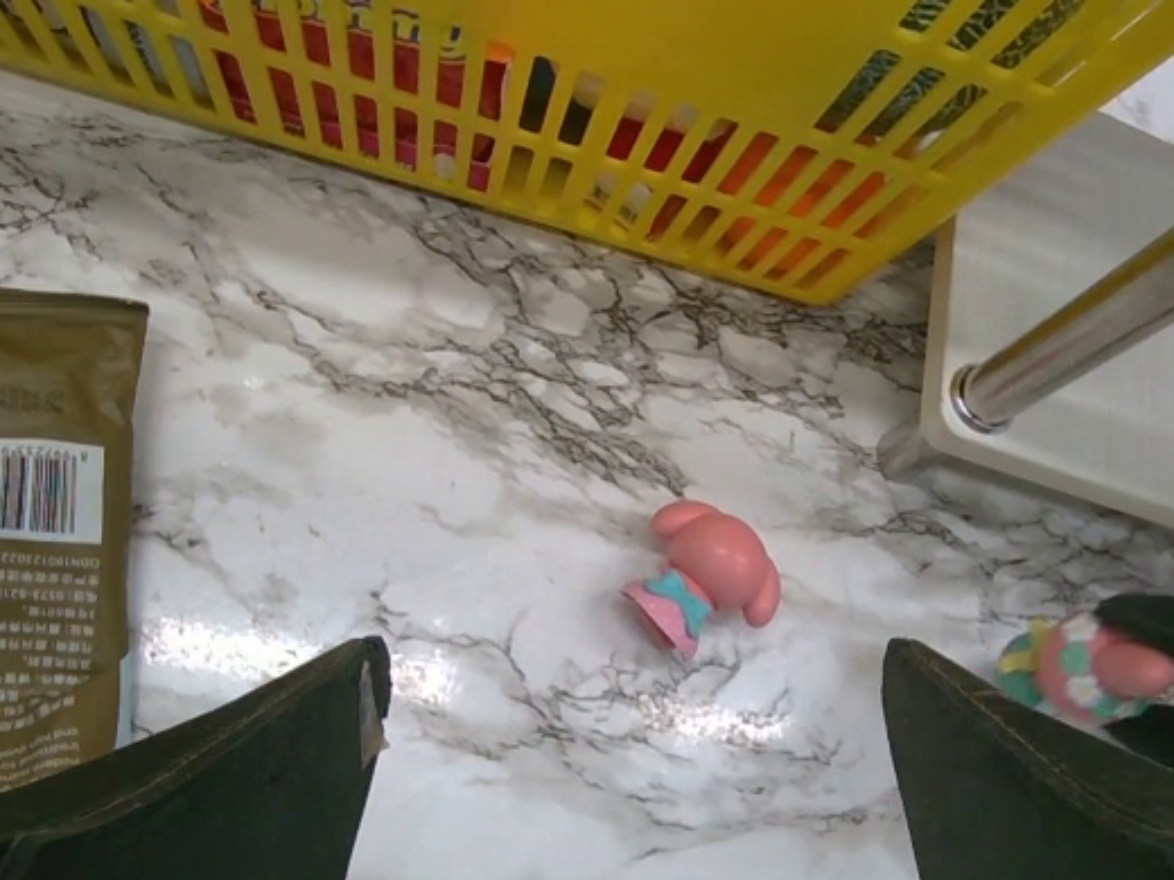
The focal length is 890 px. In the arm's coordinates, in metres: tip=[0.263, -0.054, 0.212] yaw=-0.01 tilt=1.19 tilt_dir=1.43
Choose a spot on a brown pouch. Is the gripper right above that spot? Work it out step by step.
Brown pouch: at (39, 366)
Spot straight below the gripper: (486, 752)
Error right in the picture ≈ -0.156 m
Error up in the picture ≈ 0.116 m
Picture right, in the arm's axes = (cos(yaw), sin(yaw)) = (cos(-0.01), sin(-0.01)) = (1.000, -0.010)
Picture up, in the arm's axes = (-sin(yaw), cos(yaw)) = (0.010, 1.000)
Move = error right * picture right + error up * picture up = -0.156 * (1.000, -0.010) + 0.116 * (0.010, 1.000) = (-0.155, 0.118) m
New position = tip + move = (0.263, -0.054) + (-0.155, 0.118) = (0.108, 0.064) m
Length of the move = sqrt((-0.155)^2 + 0.118^2) = 0.195 m
Lined up (within 0.02 m)? 0.195 >= 0.02, so no
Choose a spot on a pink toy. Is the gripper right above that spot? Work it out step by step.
Pink toy: at (716, 569)
Spot straight below the gripper: (486, 752)
Error right in the picture ≈ 0.078 m
Error up in the picture ≈ 0.067 m
Picture right, in the arm's axes = (cos(yaw), sin(yaw)) = (cos(-0.01), sin(-0.01)) = (1.000, -0.010)
Picture up, in the arm's axes = (-sin(yaw), cos(yaw)) = (0.010, 1.000)
Move = error right * picture right + error up * picture up = 0.078 * (1.000, -0.010) + 0.067 * (0.010, 1.000) = (0.079, 0.066) m
New position = tip + move = (0.263, -0.054) + (0.079, 0.066) = (0.342, 0.012) m
Length of the move = sqrt(0.079^2 + 0.066^2) = 0.103 m
Lined up (within 0.02 m)? 0.103 >= 0.02, so no
